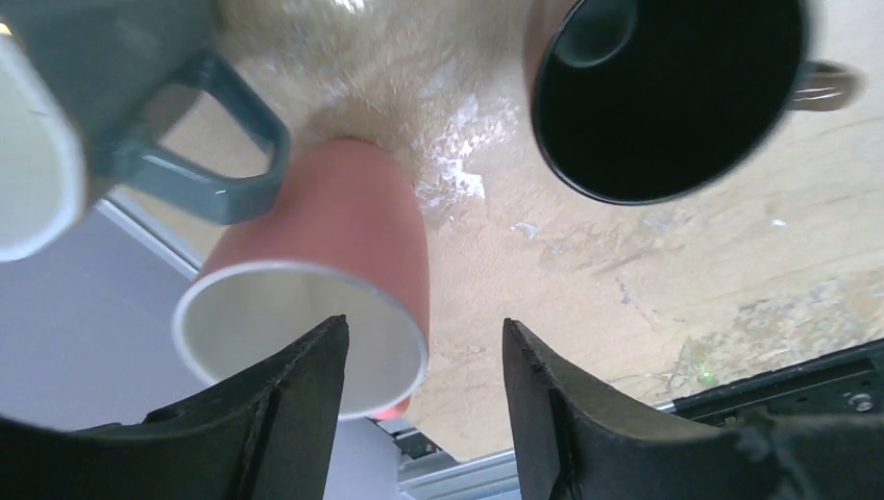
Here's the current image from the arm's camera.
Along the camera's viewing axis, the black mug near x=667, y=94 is 15.0 centimetres out.
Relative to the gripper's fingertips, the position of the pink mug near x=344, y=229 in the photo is higher.
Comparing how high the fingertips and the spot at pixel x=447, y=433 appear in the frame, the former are higher.
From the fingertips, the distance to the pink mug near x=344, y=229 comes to 4.1 centimetres.
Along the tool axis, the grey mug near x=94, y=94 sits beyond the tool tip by 1.0 centimetres.
